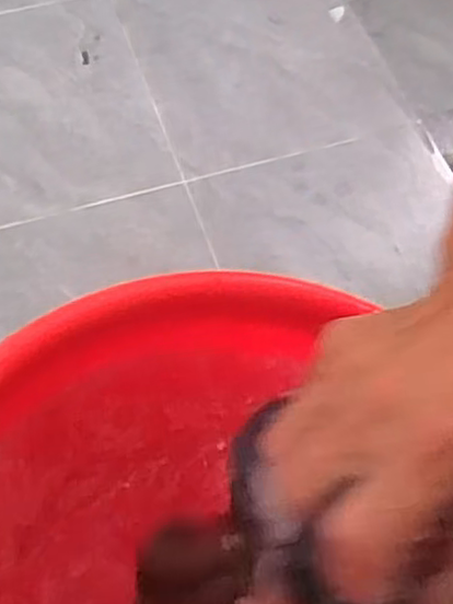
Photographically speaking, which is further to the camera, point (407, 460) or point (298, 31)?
point (298, 31)

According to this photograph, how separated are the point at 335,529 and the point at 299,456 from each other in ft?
0.096

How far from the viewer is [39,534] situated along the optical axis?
1.250ft

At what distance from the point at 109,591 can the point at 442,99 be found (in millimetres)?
872

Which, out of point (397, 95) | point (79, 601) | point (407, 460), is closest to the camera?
point (407, 460)

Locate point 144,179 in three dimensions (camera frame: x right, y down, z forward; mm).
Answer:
(-92, -138, 801)

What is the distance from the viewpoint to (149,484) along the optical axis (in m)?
0.400

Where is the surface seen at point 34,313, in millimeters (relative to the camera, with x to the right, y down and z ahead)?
(-193, 11, 722)

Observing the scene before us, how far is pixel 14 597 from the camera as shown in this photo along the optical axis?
37.2 centimetres

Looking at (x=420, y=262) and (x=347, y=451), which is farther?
(x=420, y=262)

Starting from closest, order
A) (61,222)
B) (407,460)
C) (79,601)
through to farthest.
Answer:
(407,460)
(79,601)
(61,222)

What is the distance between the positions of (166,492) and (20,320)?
1.210 ft

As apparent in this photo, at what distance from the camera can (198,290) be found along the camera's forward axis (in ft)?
1.247

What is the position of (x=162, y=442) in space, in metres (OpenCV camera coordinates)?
(-0.036, 0.074, 0.413)

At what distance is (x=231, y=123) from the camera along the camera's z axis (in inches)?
33.51

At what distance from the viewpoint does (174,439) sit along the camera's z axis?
414 mm

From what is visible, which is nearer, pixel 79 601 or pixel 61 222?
pixel 79 601

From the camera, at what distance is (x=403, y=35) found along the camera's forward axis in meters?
1.085

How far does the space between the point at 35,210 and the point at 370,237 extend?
0.364 meters

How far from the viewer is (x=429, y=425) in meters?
0.271

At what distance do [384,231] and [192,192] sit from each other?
0.213 meters

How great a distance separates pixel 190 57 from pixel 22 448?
0.624 m

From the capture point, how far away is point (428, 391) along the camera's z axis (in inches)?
10.86
